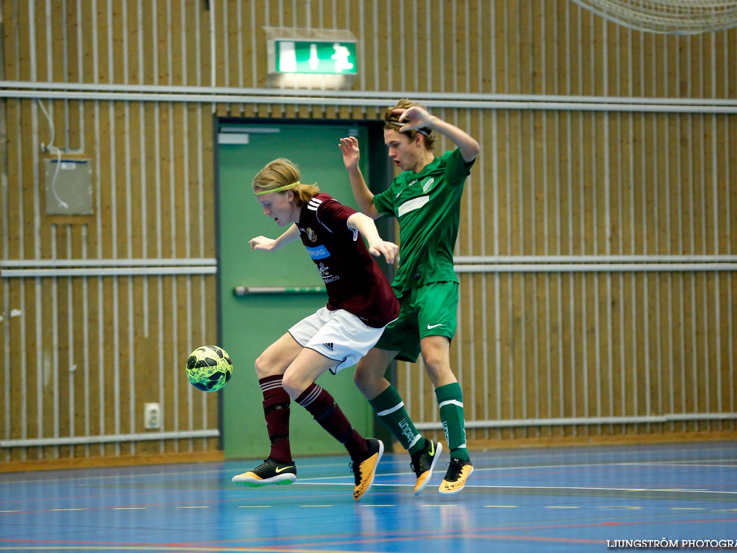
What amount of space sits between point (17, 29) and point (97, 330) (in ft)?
9.12

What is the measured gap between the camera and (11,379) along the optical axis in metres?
17.4

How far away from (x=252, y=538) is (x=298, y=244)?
12008mm

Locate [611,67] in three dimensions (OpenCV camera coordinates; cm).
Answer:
(254, -219, 2087)

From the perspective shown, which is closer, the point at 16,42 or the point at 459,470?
the point at 459,470

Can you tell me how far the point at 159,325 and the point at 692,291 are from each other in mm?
6123

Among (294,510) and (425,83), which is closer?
(294,510)

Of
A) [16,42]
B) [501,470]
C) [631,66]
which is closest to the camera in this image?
[501,470]

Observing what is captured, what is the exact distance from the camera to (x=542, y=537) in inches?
281

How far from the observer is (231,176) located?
1933 centimetres

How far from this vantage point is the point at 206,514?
31.2 ft

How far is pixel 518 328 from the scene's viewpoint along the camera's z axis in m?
20.3

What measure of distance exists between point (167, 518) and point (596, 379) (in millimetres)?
11857

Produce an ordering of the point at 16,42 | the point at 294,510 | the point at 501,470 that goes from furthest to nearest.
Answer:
1. the point at 16,42
2. the point at 501,470
3. the point at 294,510

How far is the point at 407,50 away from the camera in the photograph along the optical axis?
1978 centimetres

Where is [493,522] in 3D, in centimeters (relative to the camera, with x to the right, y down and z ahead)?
(51, 101, 814)

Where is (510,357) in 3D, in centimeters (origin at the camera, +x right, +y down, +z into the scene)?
(144, 82, 2019)

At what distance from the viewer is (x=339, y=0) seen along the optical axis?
19432 millimetres

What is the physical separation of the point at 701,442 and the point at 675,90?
3752 millimetres

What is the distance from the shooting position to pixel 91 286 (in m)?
17.9

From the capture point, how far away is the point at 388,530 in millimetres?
7816

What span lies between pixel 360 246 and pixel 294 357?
72 centimetres

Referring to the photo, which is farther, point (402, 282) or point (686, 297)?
point (686, 297)
